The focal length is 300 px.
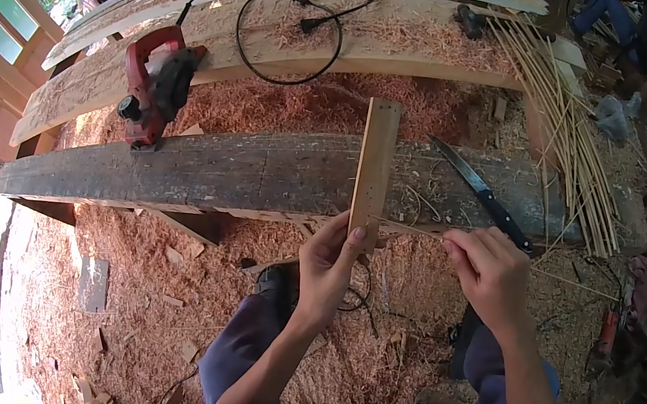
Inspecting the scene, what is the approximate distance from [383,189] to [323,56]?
1.056 feet

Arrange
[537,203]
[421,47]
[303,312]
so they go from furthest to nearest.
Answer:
[421,47] → [537,203] → [303,312]

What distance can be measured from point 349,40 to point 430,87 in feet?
1.780

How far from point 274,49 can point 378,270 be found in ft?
2.182

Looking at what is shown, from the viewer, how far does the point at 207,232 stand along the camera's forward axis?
2.889 feet

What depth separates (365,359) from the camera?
0.794 metres

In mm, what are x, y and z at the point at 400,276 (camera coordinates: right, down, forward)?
(231, 222, 855)

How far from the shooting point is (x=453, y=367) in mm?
748

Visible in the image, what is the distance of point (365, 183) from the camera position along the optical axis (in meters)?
0.332

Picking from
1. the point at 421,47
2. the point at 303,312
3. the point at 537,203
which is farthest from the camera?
the point at 421,47

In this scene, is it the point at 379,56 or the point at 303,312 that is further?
the point at 379,56

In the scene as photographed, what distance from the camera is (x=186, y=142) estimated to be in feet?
1.563

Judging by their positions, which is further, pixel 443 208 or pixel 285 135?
pixel 285 135

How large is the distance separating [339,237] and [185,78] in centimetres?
42.5

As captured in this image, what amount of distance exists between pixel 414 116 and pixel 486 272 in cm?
78.6

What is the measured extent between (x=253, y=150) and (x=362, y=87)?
67.4 centimetres

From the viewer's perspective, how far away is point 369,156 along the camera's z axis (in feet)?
1.053

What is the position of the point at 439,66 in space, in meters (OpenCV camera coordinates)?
(0.210, -0.261, 0.488)

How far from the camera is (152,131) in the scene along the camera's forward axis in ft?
1.510

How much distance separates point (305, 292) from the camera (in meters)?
0.332

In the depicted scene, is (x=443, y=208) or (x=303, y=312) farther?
(x=443, y=208)

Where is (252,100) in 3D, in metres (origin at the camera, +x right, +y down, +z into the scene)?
(-0.235, -0.331, 0.915)

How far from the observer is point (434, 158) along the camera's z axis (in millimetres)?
407
